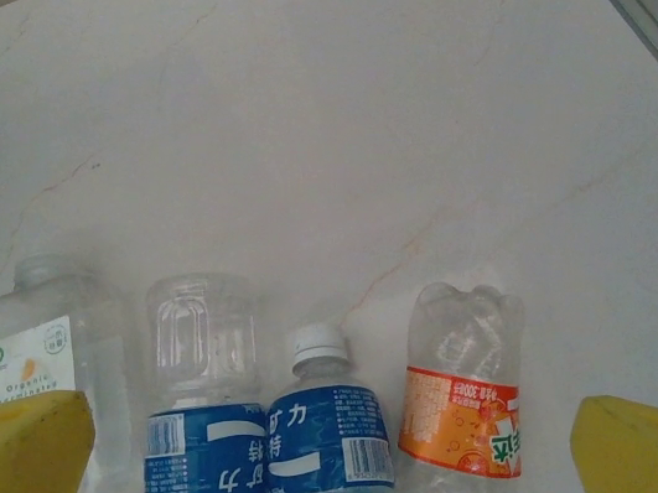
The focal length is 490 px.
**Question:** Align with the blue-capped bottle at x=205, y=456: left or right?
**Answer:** left

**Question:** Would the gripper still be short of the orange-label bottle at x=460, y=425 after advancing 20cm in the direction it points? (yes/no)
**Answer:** No.

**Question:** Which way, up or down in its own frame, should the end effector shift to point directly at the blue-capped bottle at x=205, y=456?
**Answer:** down

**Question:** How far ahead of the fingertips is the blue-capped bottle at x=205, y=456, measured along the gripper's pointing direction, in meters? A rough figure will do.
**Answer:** 0.09

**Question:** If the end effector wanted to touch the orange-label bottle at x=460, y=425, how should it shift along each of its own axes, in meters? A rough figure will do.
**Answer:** right 0.06, down 0.10 and forward 0.09

